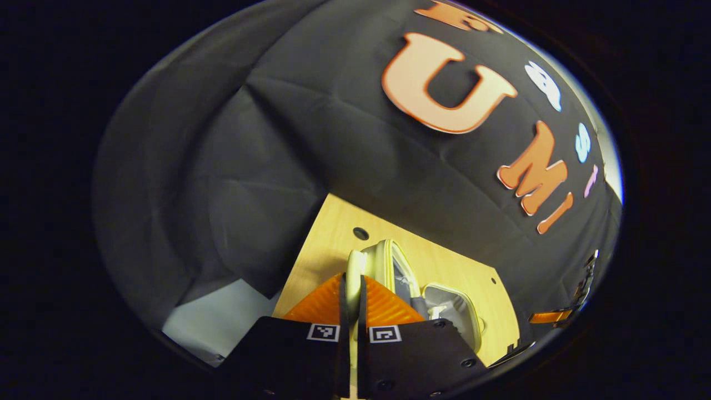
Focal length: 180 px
The spot at pixel (x=375, y=128) is further than the spot at pixel (x=360, y=86) by how much? Reply in plain English. -> Estimated 86 millimetres.
Between the spot at pixel (x=334, y=80) and the spot at pixel (x=305, y=300), how far is it? Reply in plain English. -> Around 523 millimetres.
What's the range from the camera to the spot at pixel (x=371, y=84)? Reply in plain English. -> Maybe 370 millimetres.
The spot at pixel (x=334, y=80) or the spot at pixel (x=465, y=209): which one is farther away from the camera? Reply in plain English. -> Looks like the spot at pixel (x=465, y=209).
Is it the case that the spot at pixel (x=354, y=286) lies farther from the camera than the spot at pixel (x=305, y=300)? (Y/N) -> Y.
